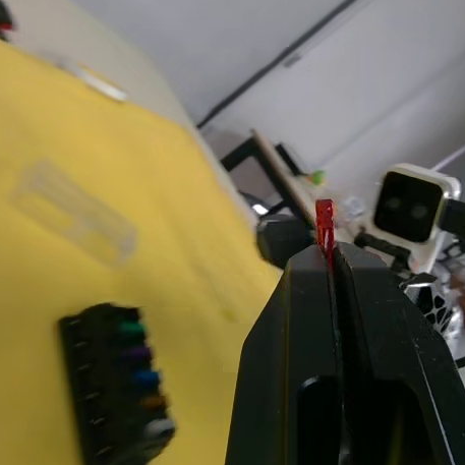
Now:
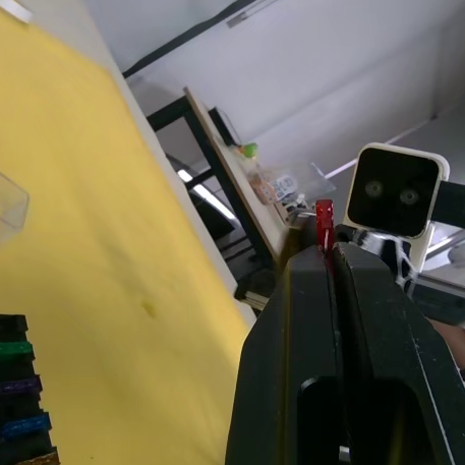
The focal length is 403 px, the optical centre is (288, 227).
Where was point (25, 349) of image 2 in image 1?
[143, 328]
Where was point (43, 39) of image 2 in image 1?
[134, 110]
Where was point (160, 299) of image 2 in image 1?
[238, 309]
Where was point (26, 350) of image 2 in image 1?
[143, 329]
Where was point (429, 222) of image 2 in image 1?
moved
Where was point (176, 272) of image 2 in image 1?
[251, 287]
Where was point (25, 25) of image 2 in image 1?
[122, 103]
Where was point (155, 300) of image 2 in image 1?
[234, 309]
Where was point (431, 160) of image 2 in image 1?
moved
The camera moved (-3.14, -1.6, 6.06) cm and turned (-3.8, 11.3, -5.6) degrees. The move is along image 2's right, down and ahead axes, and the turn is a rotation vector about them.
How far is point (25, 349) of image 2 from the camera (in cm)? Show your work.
In image 1: (143, 328)
Lens distortion: small
Without the rotation = (143, 328) rotated by (3.8, -11.3, 5.6) degrees = (39, 289)
Shift in y = 289 − 349 = -60 px
Pixels from centre = 289 − 227 = 62 px
Depth = (focal length × move down − pixels from centre × move ahead) ÷ shift = (403 × (-1.6) − 62 × 6.06) ÷ (-60) = (-644.8 − 375.72) ÷ (-60) = -1020.52 ÷ (-60) = 17.0 cm
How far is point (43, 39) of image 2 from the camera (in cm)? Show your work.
In image 1: (134, 110)
Lens distortion: too large to triangulate
Depth ≈ 45.9 cm
